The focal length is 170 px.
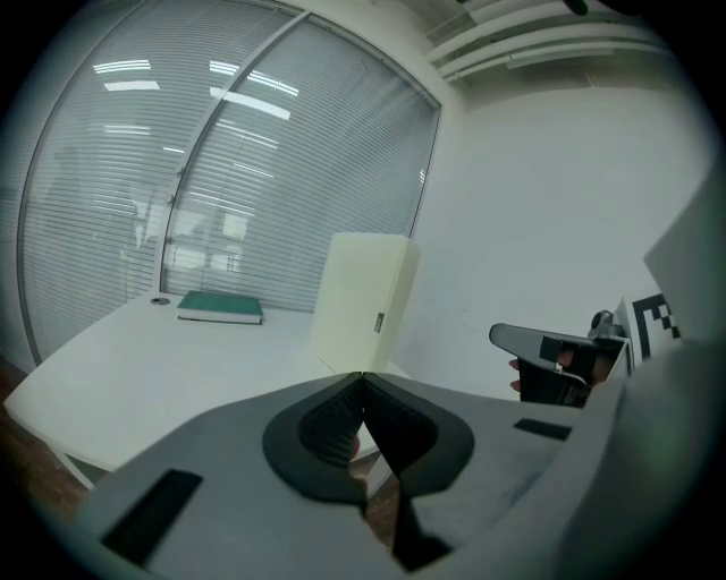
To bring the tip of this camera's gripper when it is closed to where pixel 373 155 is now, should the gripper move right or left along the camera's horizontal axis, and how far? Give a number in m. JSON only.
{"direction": "right", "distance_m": 0.041}

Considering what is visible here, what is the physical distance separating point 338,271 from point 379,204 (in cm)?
58.5

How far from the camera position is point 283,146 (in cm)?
52.5

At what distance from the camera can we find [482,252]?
810 mm

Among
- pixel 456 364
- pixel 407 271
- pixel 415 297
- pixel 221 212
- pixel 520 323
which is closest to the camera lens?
pixel 407 271

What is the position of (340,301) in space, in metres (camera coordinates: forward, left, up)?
(0.386, 0.053, -0.029)

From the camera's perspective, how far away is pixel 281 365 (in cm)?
36.2

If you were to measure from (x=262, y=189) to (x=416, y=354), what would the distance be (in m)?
1.194

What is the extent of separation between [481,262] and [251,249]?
1091mm

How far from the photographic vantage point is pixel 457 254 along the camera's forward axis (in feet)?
2.961

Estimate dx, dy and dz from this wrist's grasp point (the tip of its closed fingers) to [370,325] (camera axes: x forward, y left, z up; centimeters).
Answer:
(21.5, -0.4, -1.7)

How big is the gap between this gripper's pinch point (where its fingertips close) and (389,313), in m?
0.201

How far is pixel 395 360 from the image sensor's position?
1.141m

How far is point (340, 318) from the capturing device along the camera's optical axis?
1.253ft

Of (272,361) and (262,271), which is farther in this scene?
(262,271)

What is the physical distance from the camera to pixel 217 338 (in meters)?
0.352

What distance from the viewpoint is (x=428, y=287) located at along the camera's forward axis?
1015 millimetres

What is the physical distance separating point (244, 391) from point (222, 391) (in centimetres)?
3.9

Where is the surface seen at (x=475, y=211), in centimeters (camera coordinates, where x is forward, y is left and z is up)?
(82.2, -63.4, 44.5)

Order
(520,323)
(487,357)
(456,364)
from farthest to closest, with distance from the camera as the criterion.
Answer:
(456,364), (487,357), (520,323)

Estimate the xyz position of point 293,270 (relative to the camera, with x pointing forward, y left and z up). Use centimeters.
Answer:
(67.9, 29.4, 8.0)

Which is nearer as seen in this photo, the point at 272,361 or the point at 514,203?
the point at 272,361

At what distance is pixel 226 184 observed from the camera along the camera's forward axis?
46.5cm

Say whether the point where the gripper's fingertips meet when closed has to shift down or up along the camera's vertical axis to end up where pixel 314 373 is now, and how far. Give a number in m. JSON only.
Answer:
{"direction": "down", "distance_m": 0.145}

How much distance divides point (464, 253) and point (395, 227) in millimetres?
419

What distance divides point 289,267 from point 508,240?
1067 mm
